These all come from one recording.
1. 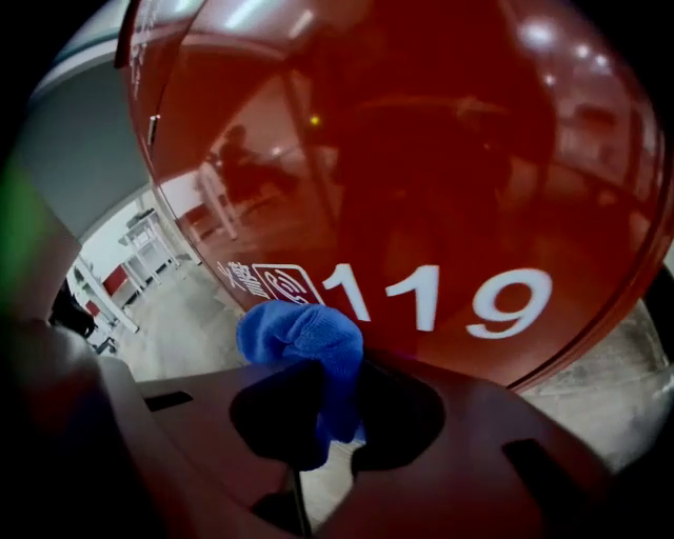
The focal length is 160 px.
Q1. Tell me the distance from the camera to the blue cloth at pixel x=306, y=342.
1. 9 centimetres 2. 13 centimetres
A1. 1.

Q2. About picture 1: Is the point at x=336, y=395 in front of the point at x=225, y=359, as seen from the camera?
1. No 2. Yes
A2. 2.

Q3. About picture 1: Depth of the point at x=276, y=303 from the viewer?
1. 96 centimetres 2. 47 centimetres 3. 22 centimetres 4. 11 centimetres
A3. 4.

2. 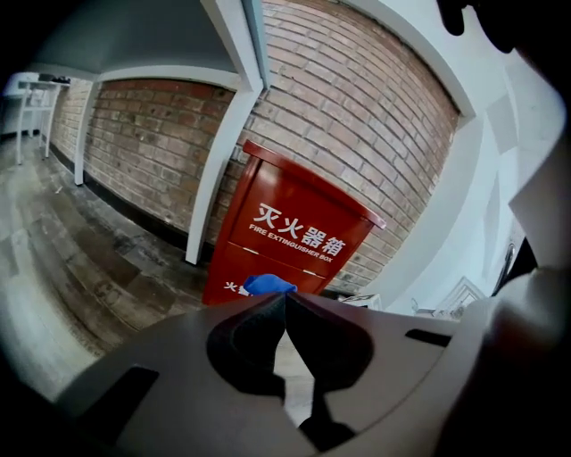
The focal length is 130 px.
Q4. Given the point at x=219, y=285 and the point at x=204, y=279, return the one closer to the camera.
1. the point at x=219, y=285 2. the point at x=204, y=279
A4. 1.

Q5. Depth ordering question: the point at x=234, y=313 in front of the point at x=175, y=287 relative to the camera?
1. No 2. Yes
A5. 2.

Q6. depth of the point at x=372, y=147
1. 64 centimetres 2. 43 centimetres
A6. 2.

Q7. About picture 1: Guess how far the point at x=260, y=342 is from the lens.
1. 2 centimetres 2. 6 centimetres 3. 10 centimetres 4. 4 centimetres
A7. 3.

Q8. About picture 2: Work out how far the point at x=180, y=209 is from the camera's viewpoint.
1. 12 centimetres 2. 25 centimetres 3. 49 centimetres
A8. 3.

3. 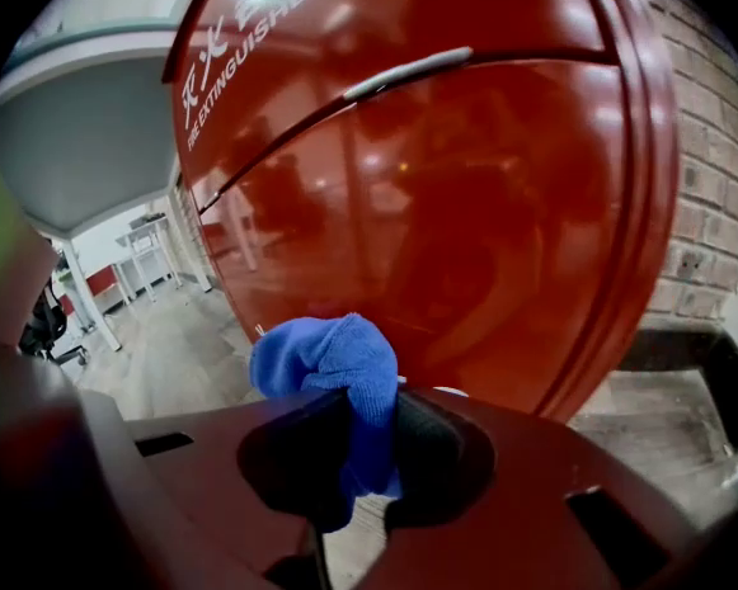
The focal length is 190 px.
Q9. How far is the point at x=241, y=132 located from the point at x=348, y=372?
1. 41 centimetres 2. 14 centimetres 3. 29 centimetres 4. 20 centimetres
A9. 2.

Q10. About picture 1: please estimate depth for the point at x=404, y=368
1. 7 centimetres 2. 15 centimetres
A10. 1.

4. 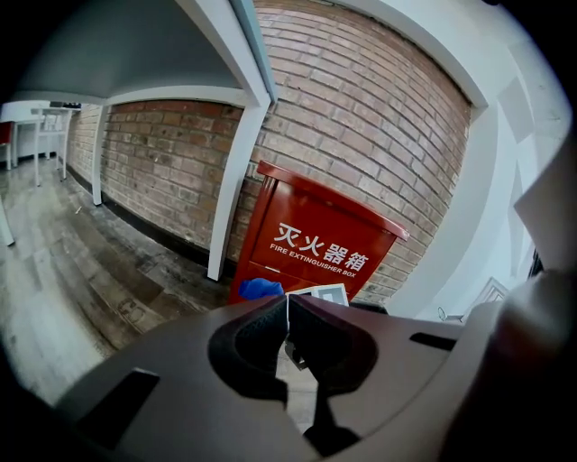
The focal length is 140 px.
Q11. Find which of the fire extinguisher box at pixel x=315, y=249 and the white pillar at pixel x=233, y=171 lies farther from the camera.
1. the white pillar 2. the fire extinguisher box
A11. 1.

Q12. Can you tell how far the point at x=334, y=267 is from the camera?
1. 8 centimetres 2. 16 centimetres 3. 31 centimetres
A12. 3.

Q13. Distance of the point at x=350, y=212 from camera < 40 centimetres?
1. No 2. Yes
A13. 2.

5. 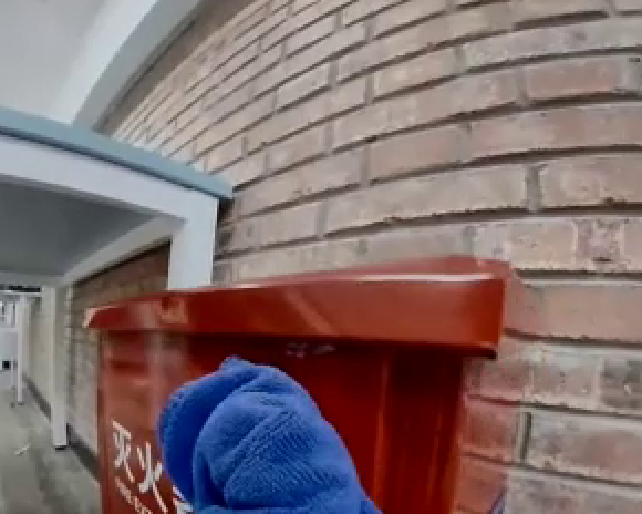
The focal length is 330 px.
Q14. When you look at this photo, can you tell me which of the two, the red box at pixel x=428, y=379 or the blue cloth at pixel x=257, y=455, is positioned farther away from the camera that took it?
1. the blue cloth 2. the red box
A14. 2.

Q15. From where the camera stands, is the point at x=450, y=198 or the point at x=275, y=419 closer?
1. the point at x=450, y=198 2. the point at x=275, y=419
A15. 2.

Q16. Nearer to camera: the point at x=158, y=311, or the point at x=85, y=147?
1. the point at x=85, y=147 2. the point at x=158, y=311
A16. 2.

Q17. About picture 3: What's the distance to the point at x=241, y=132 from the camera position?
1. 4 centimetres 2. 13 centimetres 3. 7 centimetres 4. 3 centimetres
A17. 3.

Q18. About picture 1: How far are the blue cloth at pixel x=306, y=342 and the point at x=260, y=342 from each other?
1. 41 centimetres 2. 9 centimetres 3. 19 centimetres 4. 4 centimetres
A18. 4.

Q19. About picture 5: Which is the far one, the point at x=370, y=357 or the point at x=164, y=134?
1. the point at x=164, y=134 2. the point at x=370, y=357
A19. 1.

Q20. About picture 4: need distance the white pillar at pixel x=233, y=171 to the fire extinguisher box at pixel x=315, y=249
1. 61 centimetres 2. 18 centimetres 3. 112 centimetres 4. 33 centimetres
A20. 4.

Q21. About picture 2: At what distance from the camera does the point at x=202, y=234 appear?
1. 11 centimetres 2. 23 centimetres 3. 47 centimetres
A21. 3.

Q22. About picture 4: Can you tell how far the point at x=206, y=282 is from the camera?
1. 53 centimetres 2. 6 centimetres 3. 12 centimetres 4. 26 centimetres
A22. 1.

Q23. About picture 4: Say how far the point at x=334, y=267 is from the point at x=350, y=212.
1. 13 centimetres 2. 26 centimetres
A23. 1.

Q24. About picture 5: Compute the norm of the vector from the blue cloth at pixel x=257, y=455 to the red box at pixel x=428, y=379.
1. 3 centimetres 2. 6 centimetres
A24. 2.

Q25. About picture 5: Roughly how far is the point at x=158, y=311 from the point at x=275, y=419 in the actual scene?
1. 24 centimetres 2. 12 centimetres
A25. 2.

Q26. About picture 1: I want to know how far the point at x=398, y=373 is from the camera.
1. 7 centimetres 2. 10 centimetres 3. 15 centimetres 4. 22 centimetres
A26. 1.

